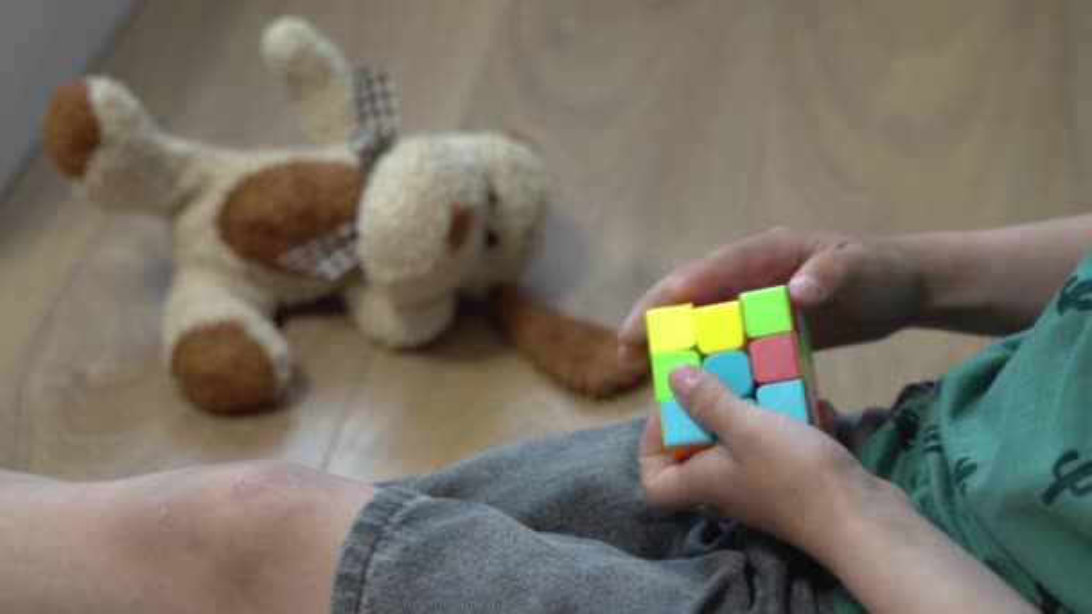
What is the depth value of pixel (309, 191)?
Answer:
0.81 meters.
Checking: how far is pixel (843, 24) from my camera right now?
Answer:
1.05 meters.
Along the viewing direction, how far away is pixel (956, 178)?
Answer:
0.92 meters.
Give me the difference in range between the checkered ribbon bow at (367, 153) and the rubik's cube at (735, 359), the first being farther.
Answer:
0.24 meters.
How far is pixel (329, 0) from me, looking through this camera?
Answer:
1.11 meters.
